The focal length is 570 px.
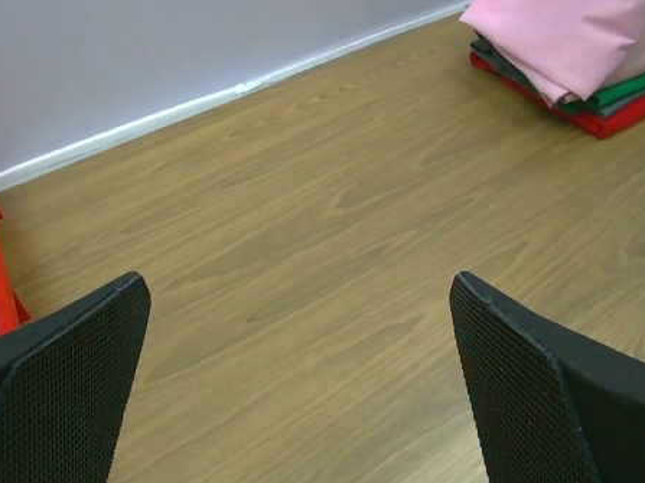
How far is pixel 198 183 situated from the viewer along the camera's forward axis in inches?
24.06

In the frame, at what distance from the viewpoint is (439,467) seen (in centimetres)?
40.4

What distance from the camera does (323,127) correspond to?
66.6 centimetres

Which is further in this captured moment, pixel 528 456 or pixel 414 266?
pixel 414 266

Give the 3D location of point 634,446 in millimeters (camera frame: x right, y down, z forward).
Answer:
(35, 23, 64)

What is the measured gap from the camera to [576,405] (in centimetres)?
7.9

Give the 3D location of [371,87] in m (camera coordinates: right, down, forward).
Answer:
(0.063, -0.198, 0.717)

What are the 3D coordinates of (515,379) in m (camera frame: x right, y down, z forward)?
(0.035, 0.025, 0.103)

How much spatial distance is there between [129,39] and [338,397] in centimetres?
45.8

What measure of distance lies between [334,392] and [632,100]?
0.469 metres

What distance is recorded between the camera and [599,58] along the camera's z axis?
580 millimetres

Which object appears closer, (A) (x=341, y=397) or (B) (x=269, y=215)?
(A) (x=341, y=397)

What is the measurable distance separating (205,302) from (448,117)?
362mm

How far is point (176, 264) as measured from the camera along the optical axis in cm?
53.8

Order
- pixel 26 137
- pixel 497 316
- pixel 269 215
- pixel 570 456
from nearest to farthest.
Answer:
1. pixel 570 456
2. pixel 497 316
3. pixel 269 215
4. pixel 26 137

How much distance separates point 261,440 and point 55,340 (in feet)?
1.143

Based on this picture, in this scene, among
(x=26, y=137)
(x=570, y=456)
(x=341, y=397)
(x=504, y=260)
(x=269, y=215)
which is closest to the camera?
(x=570, y=456)

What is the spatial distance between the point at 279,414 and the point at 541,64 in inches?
18.23

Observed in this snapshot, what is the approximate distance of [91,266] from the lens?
541 millimetres

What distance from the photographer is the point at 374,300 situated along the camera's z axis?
1.639ft

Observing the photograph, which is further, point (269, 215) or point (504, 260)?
point (269, 215)

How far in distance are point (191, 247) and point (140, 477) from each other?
8.53 inches

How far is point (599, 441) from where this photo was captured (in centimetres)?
7.2
